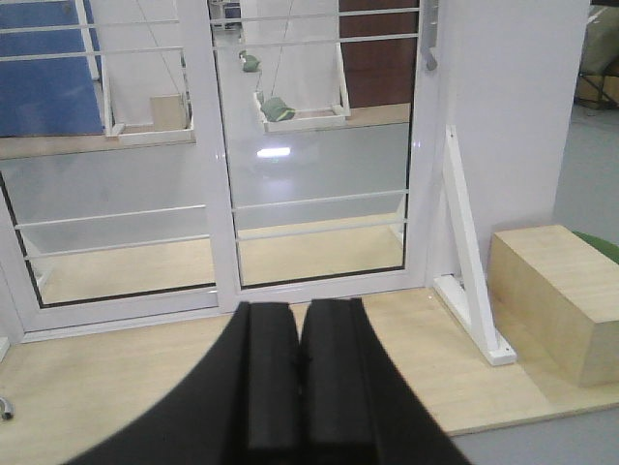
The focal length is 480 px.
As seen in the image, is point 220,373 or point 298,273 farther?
point 298,273

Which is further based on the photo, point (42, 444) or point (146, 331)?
point (146, 331)

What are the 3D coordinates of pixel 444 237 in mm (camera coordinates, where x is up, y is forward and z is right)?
(-87, 1631, 499)

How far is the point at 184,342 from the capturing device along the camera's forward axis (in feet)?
4.884

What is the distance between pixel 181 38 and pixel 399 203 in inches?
32.83

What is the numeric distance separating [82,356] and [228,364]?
5.139 ft

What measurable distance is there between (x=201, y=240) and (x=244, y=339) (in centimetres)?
147.7

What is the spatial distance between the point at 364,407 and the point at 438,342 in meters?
1.465

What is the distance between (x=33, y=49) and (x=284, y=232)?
2.797ft

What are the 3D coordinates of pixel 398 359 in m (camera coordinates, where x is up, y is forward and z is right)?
(-0.424, 1.382, 0.291)

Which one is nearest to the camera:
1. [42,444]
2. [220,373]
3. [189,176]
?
[220,373]

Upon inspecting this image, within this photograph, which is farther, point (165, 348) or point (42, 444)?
point (165, 348)

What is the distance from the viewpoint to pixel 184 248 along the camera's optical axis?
1557mm

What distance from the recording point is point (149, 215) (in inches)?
58.56

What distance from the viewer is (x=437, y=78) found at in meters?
1.405

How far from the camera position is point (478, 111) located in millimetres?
1470

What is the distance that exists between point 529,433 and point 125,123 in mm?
1326

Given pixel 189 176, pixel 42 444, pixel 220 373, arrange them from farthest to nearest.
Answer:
pixel 189 176, pixel 42 444, pixel 220 373

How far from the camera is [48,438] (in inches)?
47.56

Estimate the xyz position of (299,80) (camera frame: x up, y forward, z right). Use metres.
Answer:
(0.374, 1.365, 0.005)

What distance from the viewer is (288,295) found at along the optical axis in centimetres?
160.2

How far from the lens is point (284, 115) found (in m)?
1.399

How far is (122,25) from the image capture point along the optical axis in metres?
1.225
